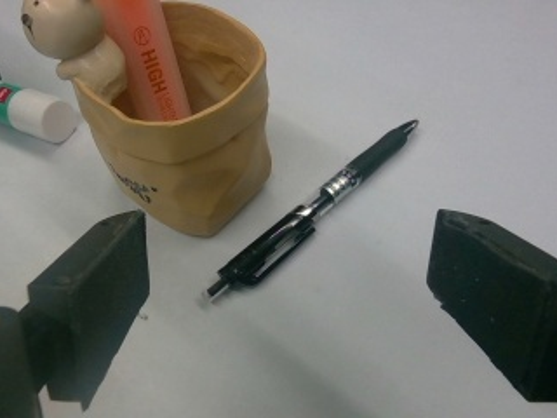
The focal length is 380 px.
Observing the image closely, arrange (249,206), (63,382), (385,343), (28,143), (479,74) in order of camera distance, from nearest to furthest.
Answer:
(63,382), (385,343), (249,206), (28,143), (479,74)

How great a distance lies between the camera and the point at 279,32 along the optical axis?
0.907 ft

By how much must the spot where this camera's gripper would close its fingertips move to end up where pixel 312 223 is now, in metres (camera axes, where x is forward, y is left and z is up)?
(0.069, -0.015, -0.001)

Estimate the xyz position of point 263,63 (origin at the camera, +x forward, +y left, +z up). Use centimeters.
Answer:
(13.3, 0.5, 5.1)

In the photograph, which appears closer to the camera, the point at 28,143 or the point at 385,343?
the point at 385,343

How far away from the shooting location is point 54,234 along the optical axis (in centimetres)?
18.3

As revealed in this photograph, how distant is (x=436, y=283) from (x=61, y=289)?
82 millimetres

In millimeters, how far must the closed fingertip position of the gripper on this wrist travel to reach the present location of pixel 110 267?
53

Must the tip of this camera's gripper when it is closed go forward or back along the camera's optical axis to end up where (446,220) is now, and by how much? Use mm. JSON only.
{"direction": "back", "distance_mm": 22}

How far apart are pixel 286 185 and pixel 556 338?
5.63 inches

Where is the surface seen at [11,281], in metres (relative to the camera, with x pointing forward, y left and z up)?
(0.168, 0.125, -0.034)

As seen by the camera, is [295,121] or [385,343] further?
[295,121]

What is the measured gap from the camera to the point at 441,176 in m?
0.202

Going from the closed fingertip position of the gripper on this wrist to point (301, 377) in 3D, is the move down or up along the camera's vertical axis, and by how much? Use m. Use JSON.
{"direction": "down", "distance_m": 0.059}

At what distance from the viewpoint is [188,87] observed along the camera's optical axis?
0.188 metres

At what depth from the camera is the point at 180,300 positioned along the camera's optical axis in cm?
16.5

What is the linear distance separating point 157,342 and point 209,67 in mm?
125

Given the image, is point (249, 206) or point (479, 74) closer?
point (249, 206)

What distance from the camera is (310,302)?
0.542 feet

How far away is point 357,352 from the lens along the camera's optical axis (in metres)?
0.154

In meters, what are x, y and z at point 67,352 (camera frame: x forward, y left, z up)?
(0.062, 0.036, -0.025)

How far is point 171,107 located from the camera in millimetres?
168

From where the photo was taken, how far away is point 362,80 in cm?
24.5

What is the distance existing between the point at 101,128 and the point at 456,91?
0.680 feet

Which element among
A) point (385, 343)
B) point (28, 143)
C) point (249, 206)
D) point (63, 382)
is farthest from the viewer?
point (28, 143)

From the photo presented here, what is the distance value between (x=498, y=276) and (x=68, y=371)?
8.2cm

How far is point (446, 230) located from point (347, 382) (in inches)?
3.38
